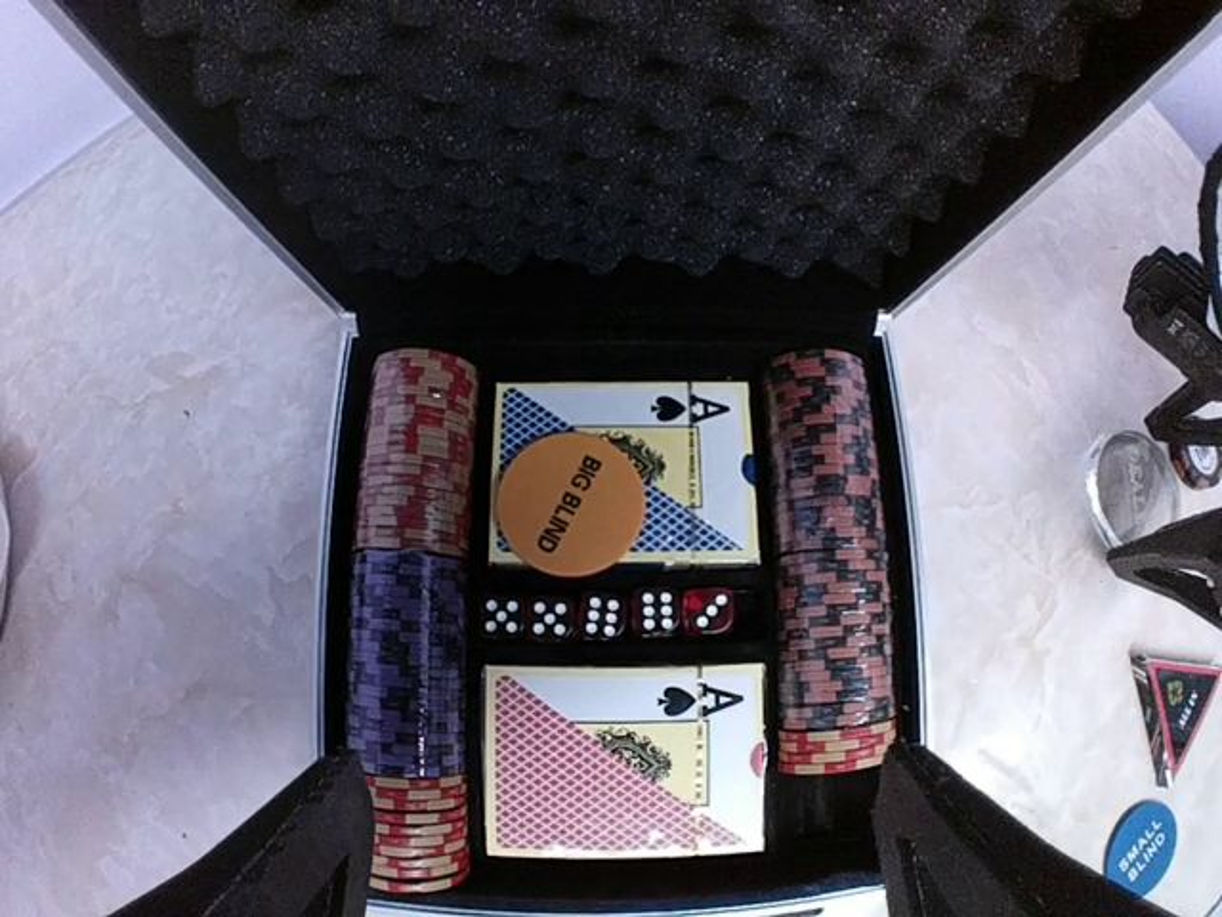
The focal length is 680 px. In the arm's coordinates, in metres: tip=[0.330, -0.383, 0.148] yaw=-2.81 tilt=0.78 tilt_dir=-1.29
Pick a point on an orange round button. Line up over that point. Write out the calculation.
Orange round button: pixel (569, 497)
Spot straight below the gripper: (603, 733)
Error right in the picture ≈ -0.010 m
Error up in the picture ≈ 0.076 m
Picture right, in the arm's axes = (cos(yaw), sin(yaw)) = (cos(-2.81), sin(-2.81)) = (-0.946, -0.326)
Picture up, in the arm's axes = (-sin(yaw), cos(yaw)) = (0.326, -0.946)
Move = error right · picture right + error up · picture up = -0.010 · (-0.946, -0.326) + 0.076 · (0.326, -0.946) = (0.034, -0.069) m
Target = tip + move = (0.330, -0.383) + (0.034, -0.069) = (0.364, -0.452) m
Length of the move = √(0.034² + (-0.069)²) = 0.077 m
Lined up already (within 0.02 m)? 0.077 ≥ 0.02, so no
